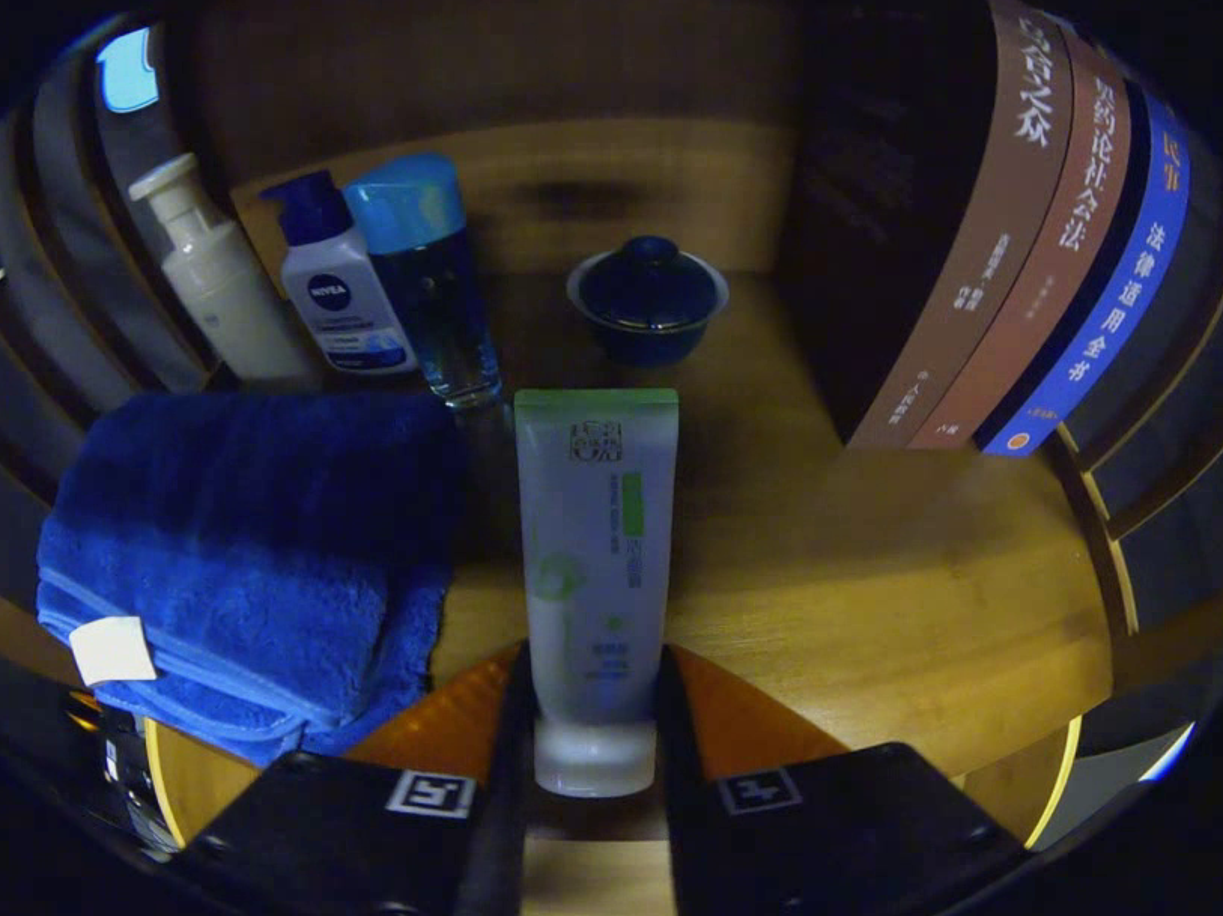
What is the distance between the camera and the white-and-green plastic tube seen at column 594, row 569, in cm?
About 10.7 cm

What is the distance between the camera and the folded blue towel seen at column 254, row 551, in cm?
About 12.8 cm

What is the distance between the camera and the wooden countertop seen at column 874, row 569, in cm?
About 17.7 cm

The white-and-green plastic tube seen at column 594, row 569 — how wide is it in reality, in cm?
About 3.3 cm

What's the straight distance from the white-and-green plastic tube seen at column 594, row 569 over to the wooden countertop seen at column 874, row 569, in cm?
About 13.9 cm

